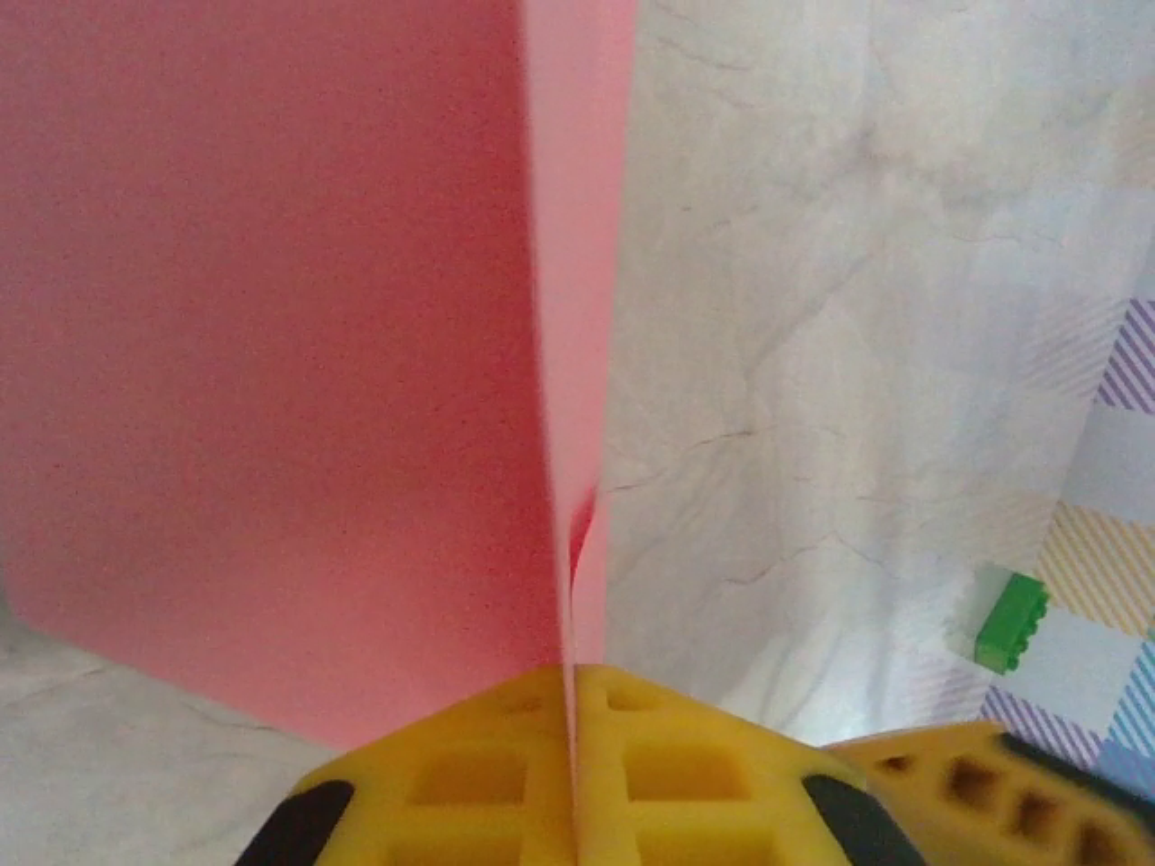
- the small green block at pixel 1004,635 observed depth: 47 cm
